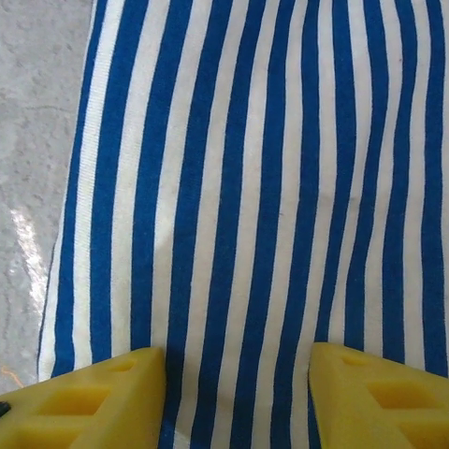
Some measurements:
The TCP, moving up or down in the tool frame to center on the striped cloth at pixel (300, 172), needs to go 4.2 centimetres up.
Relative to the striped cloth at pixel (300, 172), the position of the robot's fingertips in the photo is lower.
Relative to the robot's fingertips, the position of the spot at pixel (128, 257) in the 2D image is higher.
